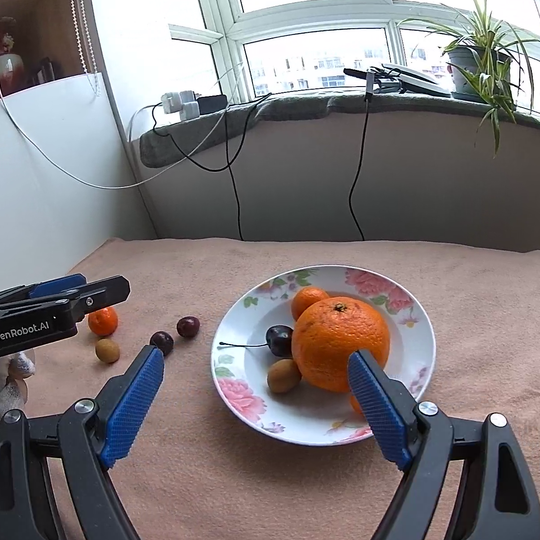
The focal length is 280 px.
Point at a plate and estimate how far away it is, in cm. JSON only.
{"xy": [307, 416], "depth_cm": 17.2}
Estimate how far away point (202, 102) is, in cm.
49.2
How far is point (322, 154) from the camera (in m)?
0.424
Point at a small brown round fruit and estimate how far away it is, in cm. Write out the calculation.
Position in the image: (282, 377)
Edge pixels: (275, 362), (290, 390)
Size in the image = √((290 − 275)² + (390 − 362)²) = 32 px
True size ≈ 2.4 cm
Depth = focal length × true size / size in the image = 280 × 2.4 / 32 = 21.0 cm
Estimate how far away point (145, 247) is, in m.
0.477
